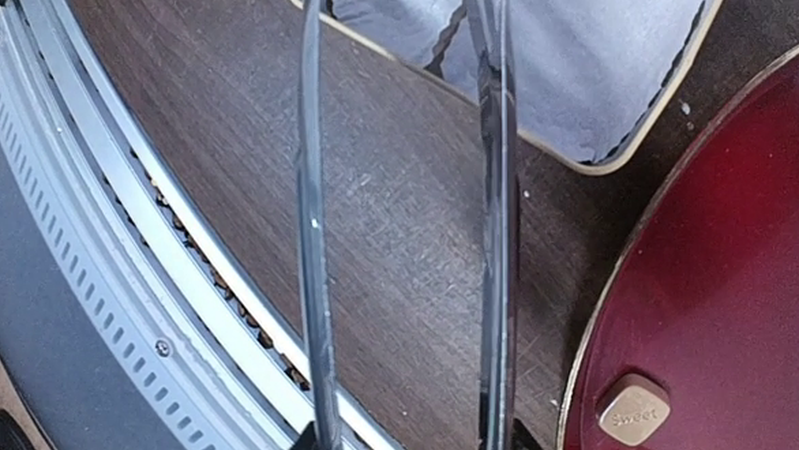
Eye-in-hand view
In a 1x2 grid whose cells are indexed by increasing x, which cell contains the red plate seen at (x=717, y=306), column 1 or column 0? column 1
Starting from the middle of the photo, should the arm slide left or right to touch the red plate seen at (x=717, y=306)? right
